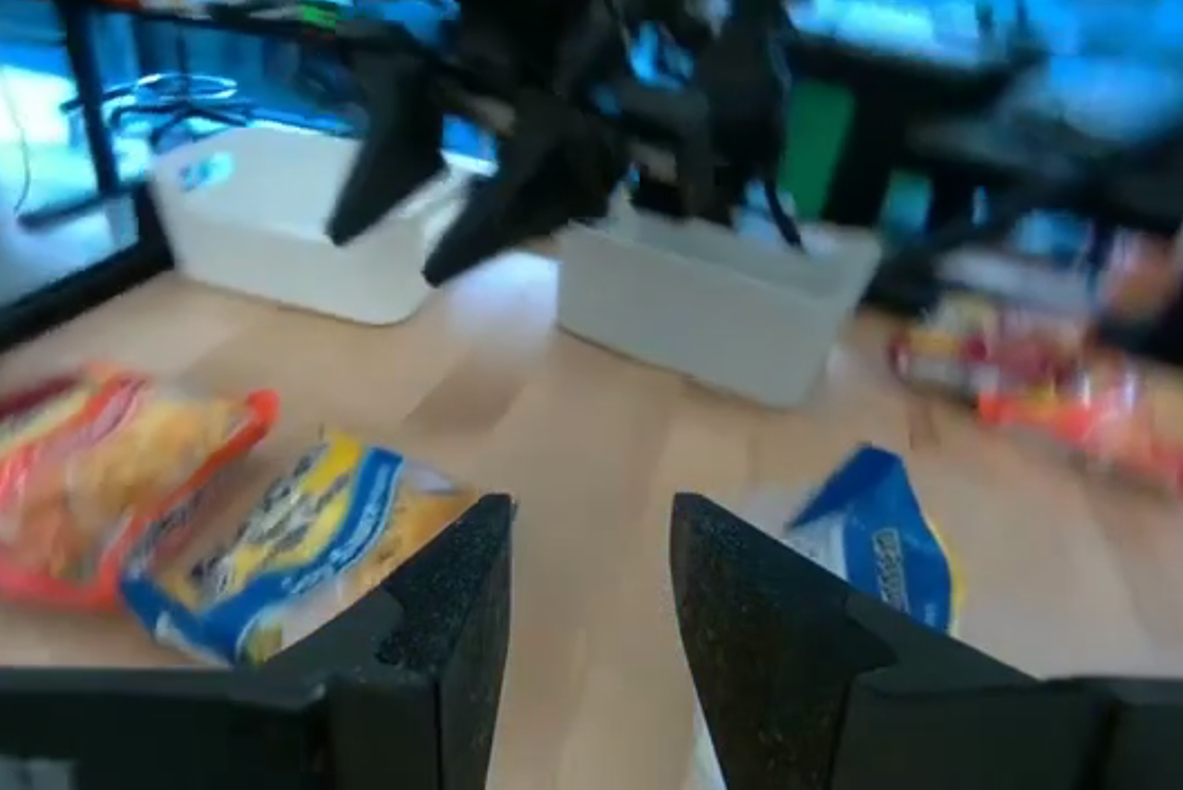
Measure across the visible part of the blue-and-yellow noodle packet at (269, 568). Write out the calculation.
Actual size: about 12.4 cm
Opposite edges: (166, 644), (415, 461)
Size in pixels = sqrt((415 - 166)^2 + (644 - 461)^2) = 309 px
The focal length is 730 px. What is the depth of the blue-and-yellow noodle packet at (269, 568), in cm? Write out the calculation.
Distance = focal length * actual size / size in pixels = 730 * 12.4 / 309 = 29.3 cm
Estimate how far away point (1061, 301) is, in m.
0.598
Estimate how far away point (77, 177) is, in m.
2.896
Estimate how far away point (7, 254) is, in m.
2.335
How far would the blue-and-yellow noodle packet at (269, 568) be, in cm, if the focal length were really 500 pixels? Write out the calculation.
Distance = focal length * actual size / size in pixels = 500 * 12.4 / 309 = 20.1 cm
